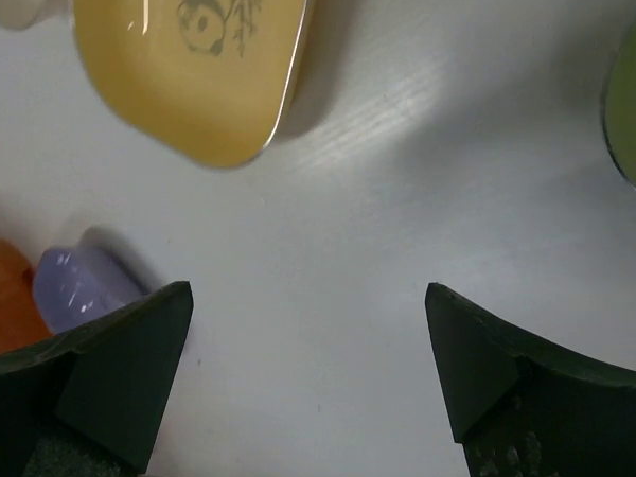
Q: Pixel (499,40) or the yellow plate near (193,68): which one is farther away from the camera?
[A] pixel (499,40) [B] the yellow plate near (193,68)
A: B
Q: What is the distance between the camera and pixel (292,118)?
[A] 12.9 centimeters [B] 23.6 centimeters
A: B
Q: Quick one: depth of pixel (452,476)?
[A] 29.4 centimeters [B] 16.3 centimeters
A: A
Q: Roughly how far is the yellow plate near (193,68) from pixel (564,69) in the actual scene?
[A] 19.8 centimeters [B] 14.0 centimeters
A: A
